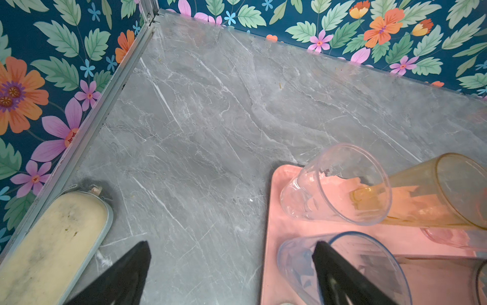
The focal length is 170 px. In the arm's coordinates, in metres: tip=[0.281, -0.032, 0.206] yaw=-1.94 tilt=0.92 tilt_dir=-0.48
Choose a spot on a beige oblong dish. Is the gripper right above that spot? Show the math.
Beige oblong dish: at (52, 243)
Spot straight below the gripper: (219, 244)
Offset right in the picture: about -0.203 m
Offset up in the picture: about 0.003 m
Picture right, in the arm's axes = (cos(yaw), sin(yaw)) = (cos(-1.94), sin(-1.94)) = (-0.361, -0.933)
Picture up, in the arm's axes = (-sin(yaw), cos(yaw)) = (0.933, -0.361)
Move = offset right * picture right + offset up * picture up = -0.203 * (-0.361, -0.933) + 0.003 * (0.933, -0.361) = (0.076, 0.188) m
New position = tip + move = (0.281, -0.032) + (0.076, 0.188) = (0.357, 0.156) m
Length of the move = sqrt(0.076^2 + 0.188^2) = 0.203 m
Lined up (within 0.02 m)? 0.203 >= 0.02, so no
